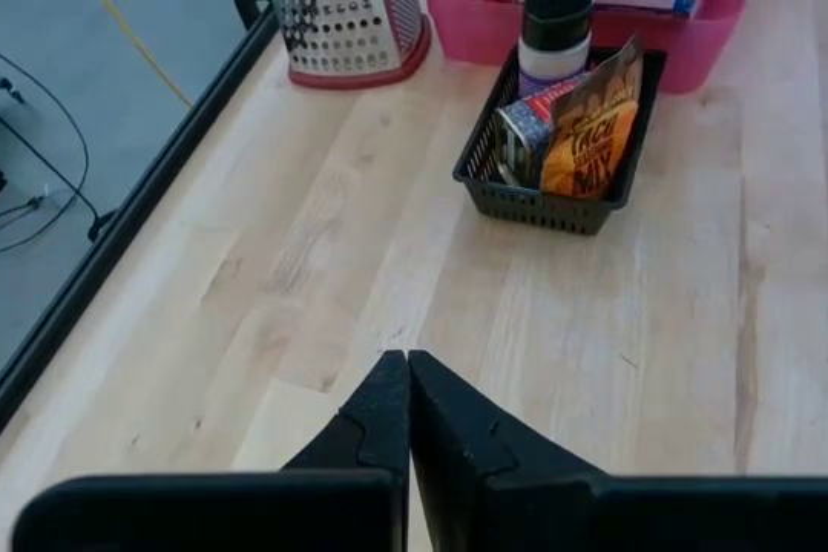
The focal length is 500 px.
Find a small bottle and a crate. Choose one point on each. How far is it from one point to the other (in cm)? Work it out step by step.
Small bottle: pixel (555, 37), depth ~ 32.7 cm
Crate: pixel (508, 201), depth ~ 34.7 cm
Gap in the image plane ~ 10.9 cm
Depth gap = 34.7 - 32.7 = 2.0 cm
Total distance = sqrt(gap in the image plane**2 + depth gap**2) = sqrt(10.9**2 + 2.0**2) = 11.1 cm
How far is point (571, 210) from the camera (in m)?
0.325
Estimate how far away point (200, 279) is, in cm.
42.6
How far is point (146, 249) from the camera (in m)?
0.465
